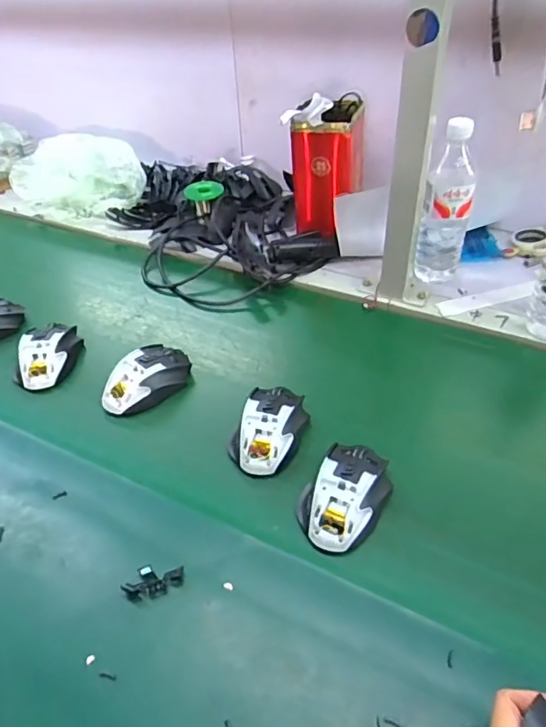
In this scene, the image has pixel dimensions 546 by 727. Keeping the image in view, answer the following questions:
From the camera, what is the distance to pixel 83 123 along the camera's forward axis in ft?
4.004

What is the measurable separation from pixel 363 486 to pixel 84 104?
1.108m

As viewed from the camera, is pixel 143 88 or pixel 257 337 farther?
pixel 143 88

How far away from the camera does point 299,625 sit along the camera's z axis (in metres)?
0.432

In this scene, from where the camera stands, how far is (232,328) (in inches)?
29.12

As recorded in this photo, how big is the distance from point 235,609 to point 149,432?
0.782 ft

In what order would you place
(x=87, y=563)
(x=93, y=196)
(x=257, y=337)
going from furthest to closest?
(x=93, y=196) > (x=257, y=337) > (x=87, y=563)

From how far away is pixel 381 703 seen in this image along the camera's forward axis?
1.267 ft

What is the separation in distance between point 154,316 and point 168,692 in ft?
1.630

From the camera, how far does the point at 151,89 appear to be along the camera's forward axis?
3.512 feet

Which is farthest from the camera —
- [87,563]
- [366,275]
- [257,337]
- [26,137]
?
[26,137]

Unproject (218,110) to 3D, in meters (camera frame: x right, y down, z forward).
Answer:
(-0.106, -0.495, 1.016)

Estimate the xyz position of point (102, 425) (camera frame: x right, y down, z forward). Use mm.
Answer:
(-199, 72, 612)

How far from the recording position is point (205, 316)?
2.504 ft

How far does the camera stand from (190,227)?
915 mm

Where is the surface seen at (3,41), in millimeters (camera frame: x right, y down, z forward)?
(-622, -742, 1195)

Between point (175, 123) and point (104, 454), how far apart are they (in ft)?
2.581

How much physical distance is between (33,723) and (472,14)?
0.918 m

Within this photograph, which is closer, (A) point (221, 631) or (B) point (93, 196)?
(A) point (221, 631)

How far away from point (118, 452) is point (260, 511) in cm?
17.9

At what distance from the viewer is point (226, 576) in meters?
0.464

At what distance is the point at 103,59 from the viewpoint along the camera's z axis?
42.57 inches

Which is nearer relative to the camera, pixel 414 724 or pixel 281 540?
pixel 414 724
